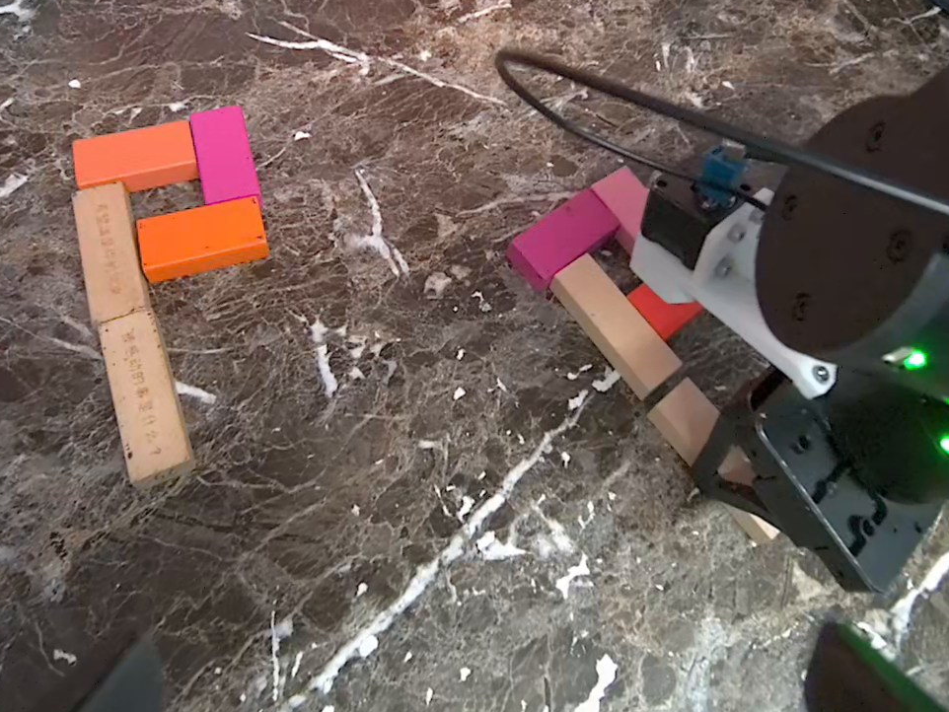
The tan block at [154, 436]: how far in front of the fingers, along the direction the hand points? No need to be exact. Don't use digits.

seventeen centimetres

please estimate depth for the pink brick at [621, 189]
No need to be exact. Don't use digits.

thirty-nine centimetres

State the lateral offset of the magenta block at [220, 136] with respect to the gripper tips. No need to be exact. Don't use digits.

left: fourteen centimetres

